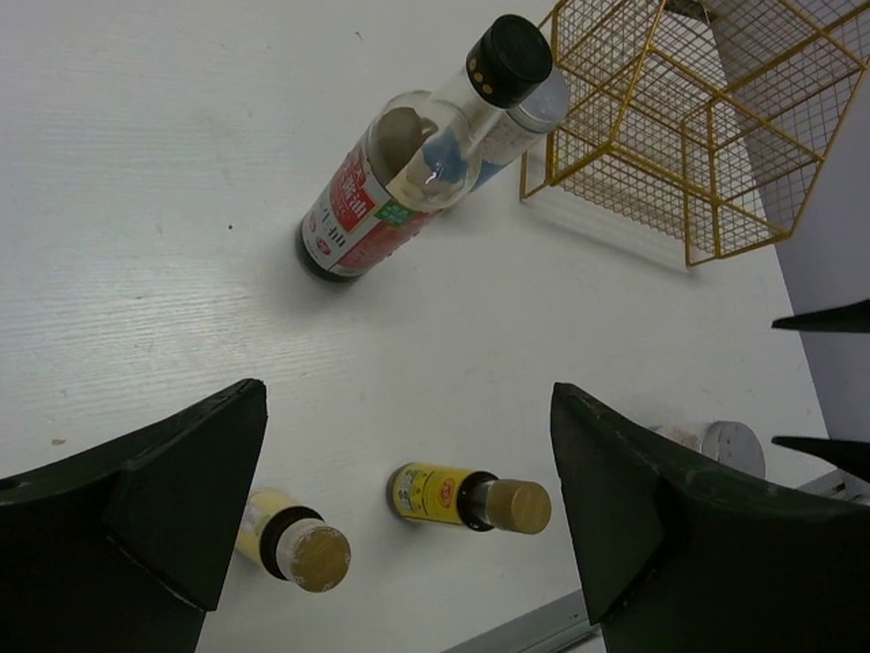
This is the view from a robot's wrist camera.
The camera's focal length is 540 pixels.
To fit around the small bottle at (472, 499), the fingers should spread 3.3 centimetres.
